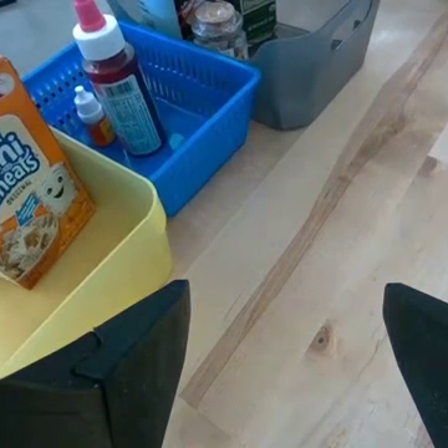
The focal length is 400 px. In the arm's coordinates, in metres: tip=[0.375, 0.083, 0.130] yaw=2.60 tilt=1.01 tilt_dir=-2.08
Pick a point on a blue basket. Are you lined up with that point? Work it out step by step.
Blue basket: pixel (202, 85)
Spot straight below the gripper: (284, 409)
Offset right in the image ~ -0.052 m
Offset up in the image ~ 0.217 m
Image right, in the arm's axes = (cos(yaw), sin(yaw)) = (cos(2.60), sin(2.60)) = (-0.857, 0.516)
Image up, in the arm's axes = (-sin(yaw), cos(yaw)) = (-0.516, -0.857)
Move = offset right * image right + offset up * image up = -0.052 * (-0.857, 0.516) + 0.217 * (-0.516, -0.857) = (-0.067, -0.213) m
New position = tip + move = (0.375, 0.083) + (-0.067, -0.213) = (0.308, -0.130) m
Length of the move = sqrt((-0.067)**2 + (-0.213)**2) = 0.223 m
Lined up (within 0.02 m)? 0.223 >= 0.02, so no
